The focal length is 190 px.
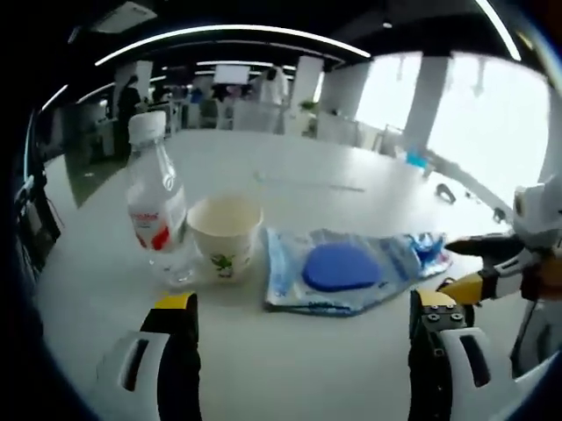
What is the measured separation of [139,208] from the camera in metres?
0.11

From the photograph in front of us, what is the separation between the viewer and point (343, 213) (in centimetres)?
37.2

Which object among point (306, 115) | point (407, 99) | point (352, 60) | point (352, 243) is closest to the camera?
point (352, 243)

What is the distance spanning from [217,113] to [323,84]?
4438mm

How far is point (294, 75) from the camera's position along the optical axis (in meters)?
4.12

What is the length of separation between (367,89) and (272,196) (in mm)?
4419

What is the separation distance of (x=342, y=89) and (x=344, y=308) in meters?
5.55

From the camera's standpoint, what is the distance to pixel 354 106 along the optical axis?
386.0 cm

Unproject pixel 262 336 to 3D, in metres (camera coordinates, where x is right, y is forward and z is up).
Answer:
(-0.035, 0.153, -0.119)

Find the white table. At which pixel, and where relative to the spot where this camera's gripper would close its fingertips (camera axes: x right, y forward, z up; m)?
(299, 167), offset (0.007, 0.425, 0.195)

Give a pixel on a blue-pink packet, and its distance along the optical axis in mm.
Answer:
[428, 249], 279 mm

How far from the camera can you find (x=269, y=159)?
568mm

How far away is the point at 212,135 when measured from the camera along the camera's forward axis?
2.482 ft

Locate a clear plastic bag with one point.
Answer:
(338,270)

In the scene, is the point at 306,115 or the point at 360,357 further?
the point at 306,115

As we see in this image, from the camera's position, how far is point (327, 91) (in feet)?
15.80

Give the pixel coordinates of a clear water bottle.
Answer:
(156, 204)

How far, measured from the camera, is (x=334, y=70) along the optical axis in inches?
175.13

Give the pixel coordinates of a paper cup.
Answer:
(225,235)

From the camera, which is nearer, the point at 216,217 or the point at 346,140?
the point at 216,217

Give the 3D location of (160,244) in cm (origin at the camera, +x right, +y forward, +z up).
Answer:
(-12.0, 13.0, -2.6)

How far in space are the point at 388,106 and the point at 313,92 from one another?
97.67 inches
